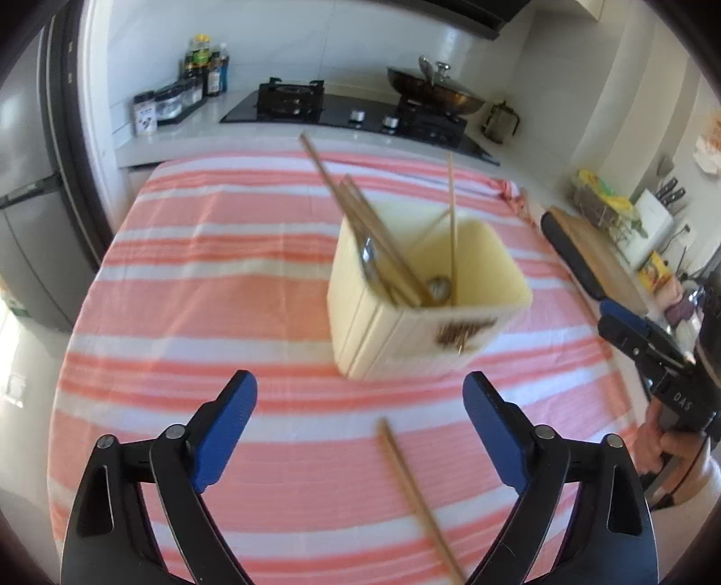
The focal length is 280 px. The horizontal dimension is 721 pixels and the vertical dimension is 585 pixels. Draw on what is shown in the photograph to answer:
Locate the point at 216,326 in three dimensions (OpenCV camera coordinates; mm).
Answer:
(-149, 30, 267)

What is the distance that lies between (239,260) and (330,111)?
56.4cm

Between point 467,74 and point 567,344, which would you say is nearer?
point 567,344

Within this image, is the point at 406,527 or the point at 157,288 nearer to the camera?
the point at 406,527

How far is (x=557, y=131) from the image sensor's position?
2.127 feet

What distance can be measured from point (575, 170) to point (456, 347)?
91.0 centimetres

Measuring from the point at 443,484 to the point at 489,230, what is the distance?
265 millimetres

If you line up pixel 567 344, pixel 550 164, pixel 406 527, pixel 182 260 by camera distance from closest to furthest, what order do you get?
pixel 406 527 < pixel 182 260 < pixel 567 344 < pixel 550 164

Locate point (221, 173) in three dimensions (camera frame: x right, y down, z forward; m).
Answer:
(-0.258, -0.236, 0.443)

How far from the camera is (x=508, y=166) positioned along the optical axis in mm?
712

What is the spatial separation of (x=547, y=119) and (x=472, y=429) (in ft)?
3.461

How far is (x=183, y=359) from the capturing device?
235mm

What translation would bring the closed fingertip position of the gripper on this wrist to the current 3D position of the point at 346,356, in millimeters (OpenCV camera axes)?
(-10, 17, 116)

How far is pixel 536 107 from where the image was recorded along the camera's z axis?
2.321ft

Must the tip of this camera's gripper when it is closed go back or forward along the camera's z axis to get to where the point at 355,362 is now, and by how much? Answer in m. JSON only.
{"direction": "forward", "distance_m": 0.110}

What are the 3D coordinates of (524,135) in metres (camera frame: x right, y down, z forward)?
(0.649, -0.636, 0.808)

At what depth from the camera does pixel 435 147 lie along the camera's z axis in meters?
0.619

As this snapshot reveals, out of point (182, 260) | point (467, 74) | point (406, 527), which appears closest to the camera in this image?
point (406, 527)

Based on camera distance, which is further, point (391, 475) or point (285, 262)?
point (285, 262)

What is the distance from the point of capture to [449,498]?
20.7 cm

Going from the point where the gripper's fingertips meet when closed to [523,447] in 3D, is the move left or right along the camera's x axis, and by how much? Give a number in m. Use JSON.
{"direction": "right", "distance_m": 0.049}

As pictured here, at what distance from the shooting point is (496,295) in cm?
25.8

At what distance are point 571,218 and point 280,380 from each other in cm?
73.4

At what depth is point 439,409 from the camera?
10.48 inches

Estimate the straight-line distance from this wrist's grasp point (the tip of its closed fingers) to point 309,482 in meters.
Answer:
0.148

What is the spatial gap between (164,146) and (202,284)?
407 millimetres

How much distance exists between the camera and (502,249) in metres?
0.255
